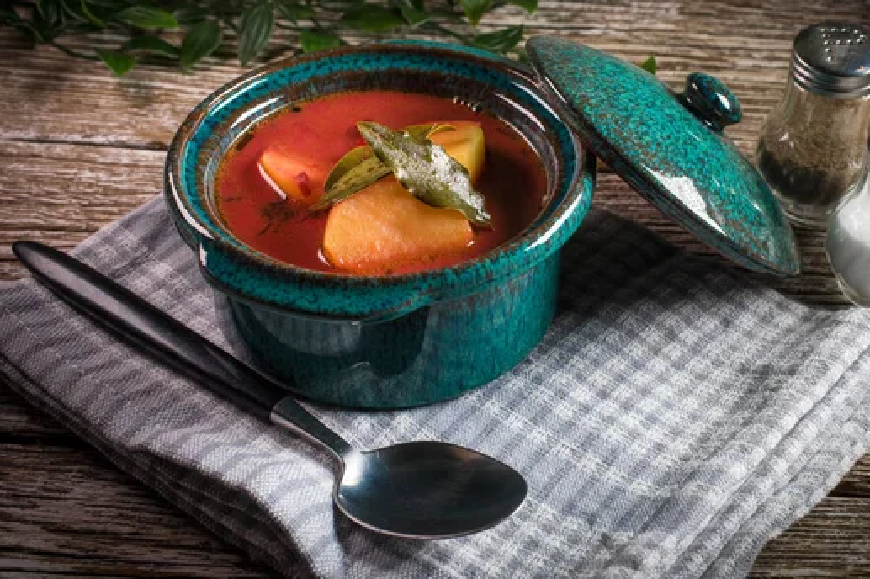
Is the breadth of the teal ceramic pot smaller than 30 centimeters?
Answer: Yes.
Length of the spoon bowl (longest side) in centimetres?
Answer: Roughly 6.5 centimeters.
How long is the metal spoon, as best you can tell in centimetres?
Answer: Roughly 19.1 centimeters.
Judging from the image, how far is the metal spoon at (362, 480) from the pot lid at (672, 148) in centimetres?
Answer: Roughly 16.5 centimeters.
